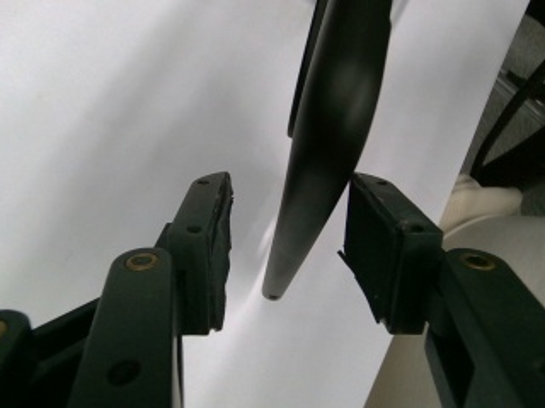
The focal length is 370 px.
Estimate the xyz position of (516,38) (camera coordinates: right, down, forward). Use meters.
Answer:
(0.855, -0.582, 1.298)

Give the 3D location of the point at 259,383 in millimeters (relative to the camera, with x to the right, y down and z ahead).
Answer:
(-8, 105, 214)

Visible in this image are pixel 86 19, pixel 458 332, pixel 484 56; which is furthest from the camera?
pixel 484 56

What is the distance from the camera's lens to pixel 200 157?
0.23 m

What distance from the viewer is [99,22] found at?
0.22 m

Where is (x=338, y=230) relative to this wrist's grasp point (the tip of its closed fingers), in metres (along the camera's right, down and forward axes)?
(0.035, 0.011, 0.133)

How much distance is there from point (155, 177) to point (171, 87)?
0.190ft

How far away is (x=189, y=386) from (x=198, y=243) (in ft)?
0.52

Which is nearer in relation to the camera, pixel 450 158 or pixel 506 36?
pixel 450 158

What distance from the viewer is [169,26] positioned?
0.23 meters

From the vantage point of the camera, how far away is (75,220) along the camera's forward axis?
19.8cm

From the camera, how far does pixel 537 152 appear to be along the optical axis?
452 millimetres

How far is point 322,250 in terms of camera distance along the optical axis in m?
0.24

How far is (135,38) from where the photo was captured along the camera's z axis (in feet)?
0.73

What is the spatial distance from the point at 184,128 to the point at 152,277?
16.9 centimetres

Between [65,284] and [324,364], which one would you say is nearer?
[65,284]

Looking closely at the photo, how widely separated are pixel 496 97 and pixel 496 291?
1.42 m

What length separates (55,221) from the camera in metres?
0.19

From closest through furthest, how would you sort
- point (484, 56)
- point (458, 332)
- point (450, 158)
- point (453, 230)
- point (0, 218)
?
point (458, 332)
point (0, 218)
point (450, 158)
point (484, 56)
point (453, 230)

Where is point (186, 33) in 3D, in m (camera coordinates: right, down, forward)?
(-0.055, -0.110, 0.234)

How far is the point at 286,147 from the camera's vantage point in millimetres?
244

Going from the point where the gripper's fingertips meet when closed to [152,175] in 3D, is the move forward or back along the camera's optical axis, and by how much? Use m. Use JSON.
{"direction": "forward", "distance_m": 0.101}

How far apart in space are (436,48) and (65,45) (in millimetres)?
270

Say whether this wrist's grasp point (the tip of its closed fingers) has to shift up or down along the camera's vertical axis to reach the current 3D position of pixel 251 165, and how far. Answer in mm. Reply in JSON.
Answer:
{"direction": "up", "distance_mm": 31}

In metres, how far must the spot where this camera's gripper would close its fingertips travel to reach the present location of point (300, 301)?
0.13

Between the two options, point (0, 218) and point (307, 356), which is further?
point (307, 356)

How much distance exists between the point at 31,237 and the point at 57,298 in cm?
3.5
